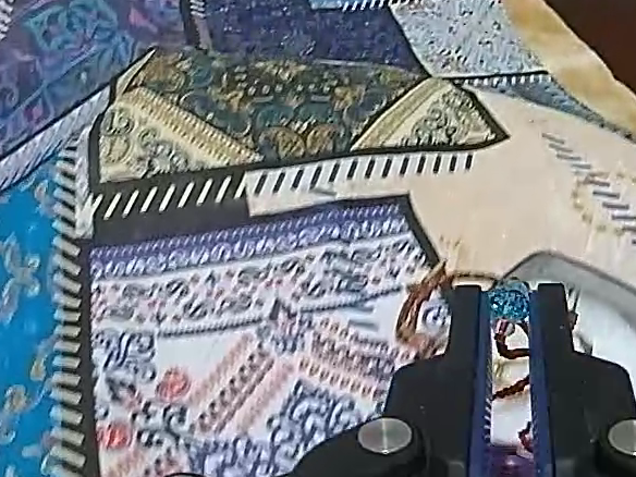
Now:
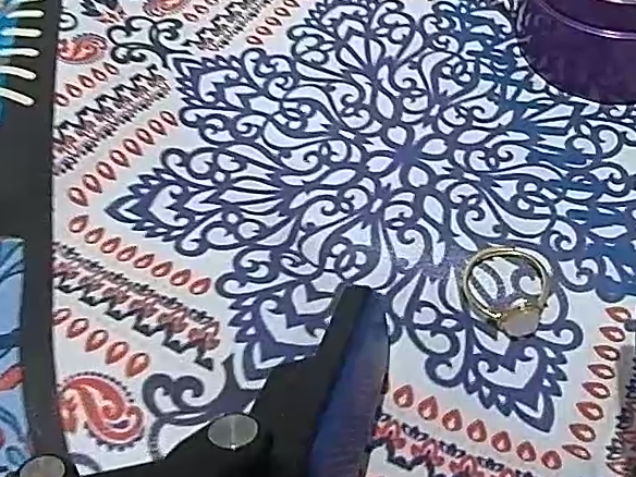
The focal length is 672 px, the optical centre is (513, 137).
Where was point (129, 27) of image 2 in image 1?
[147, 412]
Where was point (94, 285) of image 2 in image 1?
out of view
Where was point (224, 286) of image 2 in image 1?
out of view
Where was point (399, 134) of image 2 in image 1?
out of view
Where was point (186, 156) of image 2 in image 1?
out of view
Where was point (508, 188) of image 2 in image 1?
out of view
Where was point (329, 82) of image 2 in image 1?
hidden
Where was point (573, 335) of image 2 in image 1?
out of view
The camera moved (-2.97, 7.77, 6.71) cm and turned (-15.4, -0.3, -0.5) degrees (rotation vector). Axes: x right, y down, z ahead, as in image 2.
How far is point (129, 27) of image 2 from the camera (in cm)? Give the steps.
Same point in image 1: (147, 412)
Lens distortion: too large to triangulate
Depth ≈ 17.3 cm
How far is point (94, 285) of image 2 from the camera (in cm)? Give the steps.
Same point in image 1: out of view, so can't triangulate
Depth ≈ 11.3 cm
